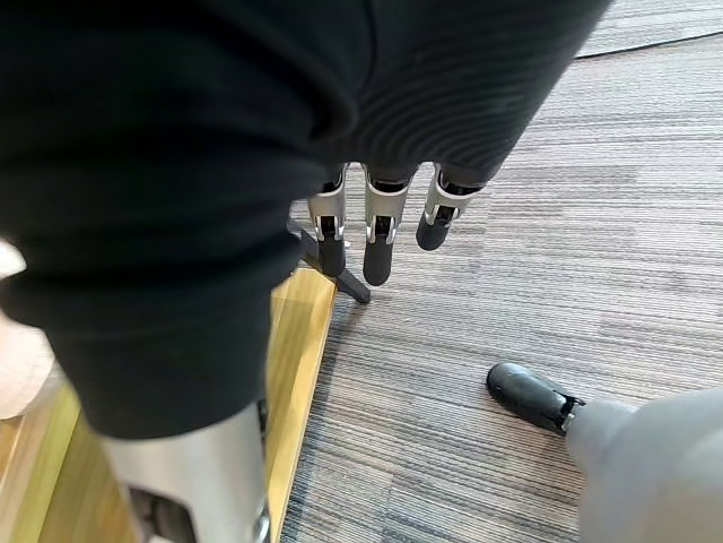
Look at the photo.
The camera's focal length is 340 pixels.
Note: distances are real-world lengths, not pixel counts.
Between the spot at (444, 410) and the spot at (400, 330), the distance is 14.2 cm.
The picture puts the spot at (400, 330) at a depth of 58.7 cm.
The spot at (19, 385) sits 17.5 cm from the camera.
